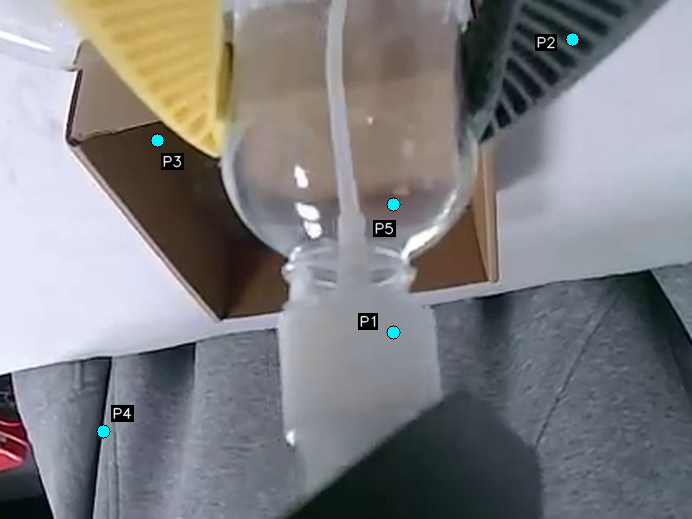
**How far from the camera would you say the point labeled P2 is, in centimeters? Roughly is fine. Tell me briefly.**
The camera is 9 cm from the point labeled P2.

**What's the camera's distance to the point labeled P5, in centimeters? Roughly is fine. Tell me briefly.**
It's about 10 cm away.

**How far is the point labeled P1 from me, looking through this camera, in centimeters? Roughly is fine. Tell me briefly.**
About 10 cm.

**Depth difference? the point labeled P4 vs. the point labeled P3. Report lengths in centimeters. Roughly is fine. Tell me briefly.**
17 cm.

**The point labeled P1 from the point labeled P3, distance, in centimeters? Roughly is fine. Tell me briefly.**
Best guess: 25 cm.

